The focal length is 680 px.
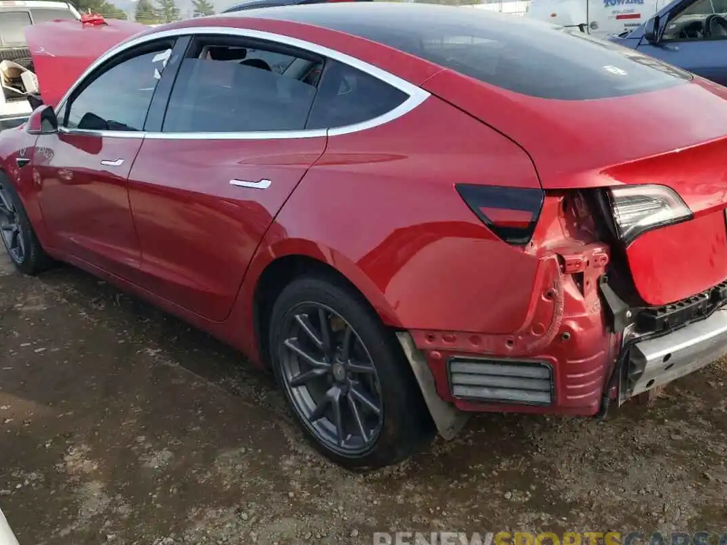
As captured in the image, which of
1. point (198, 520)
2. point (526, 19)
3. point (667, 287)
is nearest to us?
point (667, 287)

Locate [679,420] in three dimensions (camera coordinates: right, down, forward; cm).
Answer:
(124, 58, 266)

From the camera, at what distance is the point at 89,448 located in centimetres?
284

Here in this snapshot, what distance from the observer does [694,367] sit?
2184 millimetres

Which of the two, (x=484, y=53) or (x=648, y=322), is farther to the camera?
(x=484, y=53)

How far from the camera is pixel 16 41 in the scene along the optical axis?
8773 millimetres

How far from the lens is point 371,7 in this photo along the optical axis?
3.00 metres

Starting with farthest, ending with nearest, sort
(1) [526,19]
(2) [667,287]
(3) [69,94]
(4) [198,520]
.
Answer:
(3) [69,94] → (1) [526,19] → (4) [198,520] → (2) [667,287]

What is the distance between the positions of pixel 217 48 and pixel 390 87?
1017mm

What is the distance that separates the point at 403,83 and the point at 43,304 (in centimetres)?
308

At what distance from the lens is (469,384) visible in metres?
2.08

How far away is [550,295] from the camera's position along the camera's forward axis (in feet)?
6.11

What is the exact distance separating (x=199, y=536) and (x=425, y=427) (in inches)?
32.8

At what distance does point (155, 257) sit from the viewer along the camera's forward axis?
10.5ft

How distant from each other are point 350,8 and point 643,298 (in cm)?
179

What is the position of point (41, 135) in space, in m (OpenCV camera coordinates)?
(-1.89, -0.81, 4.06)

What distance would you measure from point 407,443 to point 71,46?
20.5ft

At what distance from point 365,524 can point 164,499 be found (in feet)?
2.46

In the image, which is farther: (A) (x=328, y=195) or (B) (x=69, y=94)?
(B) (x=69, y=94)

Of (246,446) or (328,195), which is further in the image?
(246,446)

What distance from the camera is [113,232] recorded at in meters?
3.51

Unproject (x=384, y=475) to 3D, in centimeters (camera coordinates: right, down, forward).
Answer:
(8, 75, 253)

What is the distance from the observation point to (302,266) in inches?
98.2
